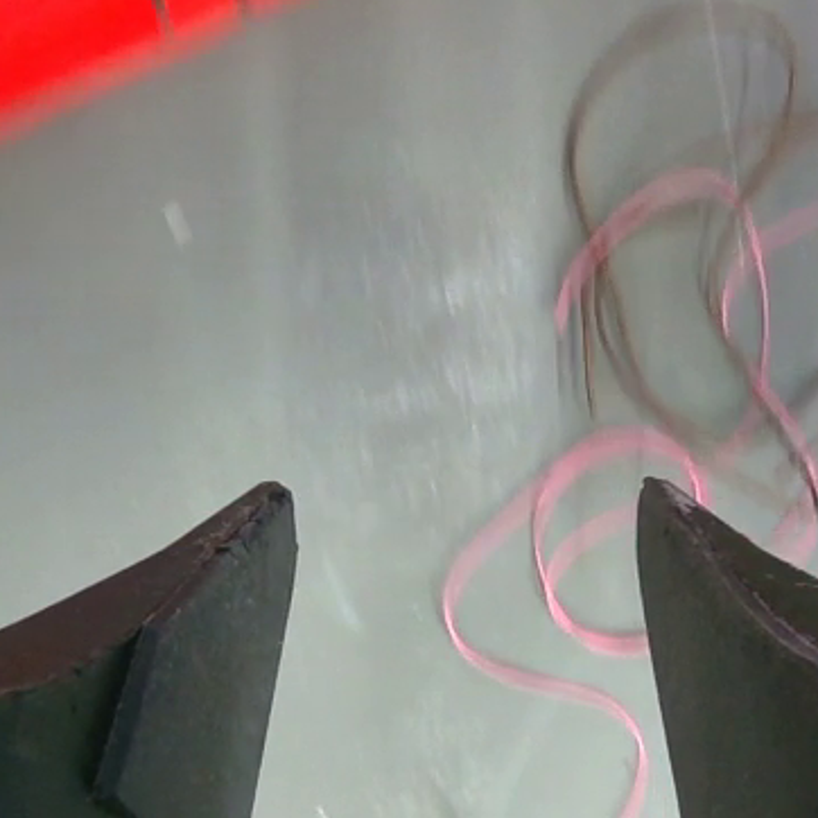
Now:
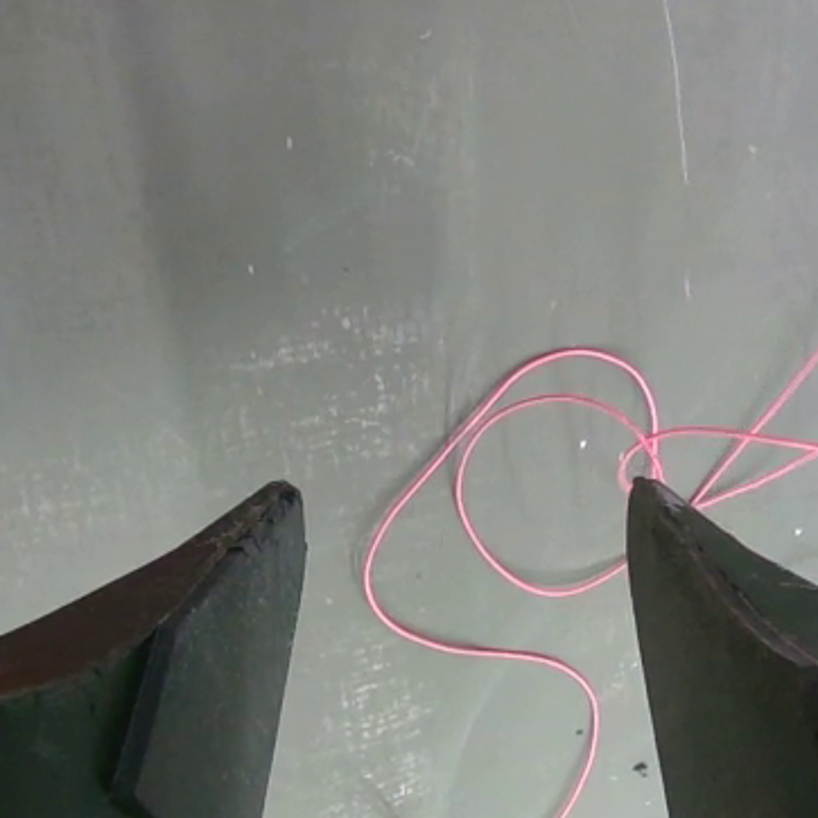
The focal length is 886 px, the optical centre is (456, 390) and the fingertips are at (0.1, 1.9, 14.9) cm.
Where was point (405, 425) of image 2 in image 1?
[494, 465]
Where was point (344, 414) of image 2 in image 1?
[444, 450]
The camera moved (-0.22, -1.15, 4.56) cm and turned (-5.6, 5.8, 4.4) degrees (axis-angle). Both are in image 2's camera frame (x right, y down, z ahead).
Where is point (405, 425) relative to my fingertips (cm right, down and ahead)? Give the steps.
In image 1: (494, 465)
Lens distortion: small
Corrected for the turn = (494, 465) rotated by (5.6, -5.8, -4.4) degrees = (407, 379)
Disparity in y = 379 - 425 = -46 px
Pixels from centre = 379 - 390 = -11 px
Depth = (focal length × move down - pixels from centre × move ahead) / disparity = (886 × (-1.15) - (-11) × 4.56) / (-46) = (-1018.9 - (-50.16)) / (-46) = -968.74 / (-46) = 21.1 cm
Right of the camera = (x - centre x) × depth / focal length = (405 - 456) × 21.1 / 886 = -1.2 cm
Down from the camera = (y - centre y) × depth / focal length = (425 - 390) × 21.1 / 886 = 0.8 cm
From the fingertips = (right, down, depth) - fingertips = (-1.2, 0.8, 21.1) - (0.1, 1.9, 14.9) = (-1.3, -1.1, 6.2) cm
Between the fingers? no
